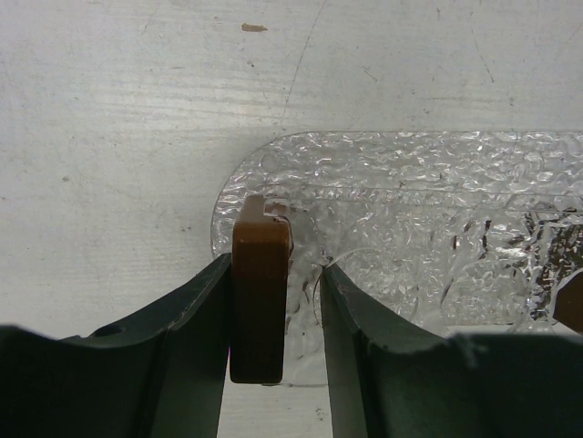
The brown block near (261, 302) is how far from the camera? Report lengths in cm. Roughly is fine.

~12 cm

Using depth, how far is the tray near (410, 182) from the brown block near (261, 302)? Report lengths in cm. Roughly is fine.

~13 cm

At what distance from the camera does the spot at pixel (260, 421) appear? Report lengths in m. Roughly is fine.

~0.23 m

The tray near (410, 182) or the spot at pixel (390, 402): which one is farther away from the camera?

the tray near (410, 182)

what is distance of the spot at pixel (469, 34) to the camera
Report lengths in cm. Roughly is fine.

~19 cm

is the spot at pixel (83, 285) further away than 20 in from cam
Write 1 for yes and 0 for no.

0

